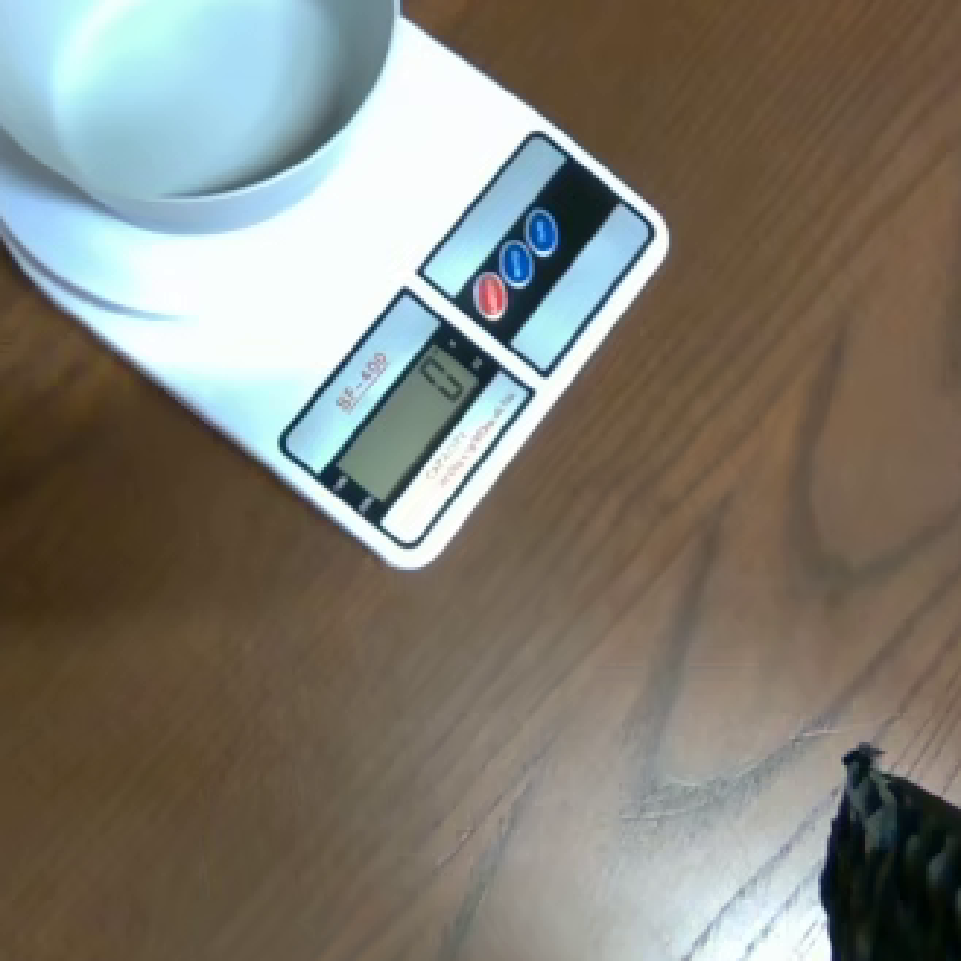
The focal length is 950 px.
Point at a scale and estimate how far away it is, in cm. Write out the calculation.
Pixel: (375, 328)
Endpoints: (161, 383), (428, 39)
Apparent size = √((428 − 161)² + (383 − 39)²) = 435 px
Actual size ≈ 15.0 cm
Distance = focal length × actual size ÷ apparent size = 950 × 15.0 ÷ 435 = 32.8 cm
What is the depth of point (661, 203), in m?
0.34
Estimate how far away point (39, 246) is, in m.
0.28
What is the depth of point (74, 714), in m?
0.30
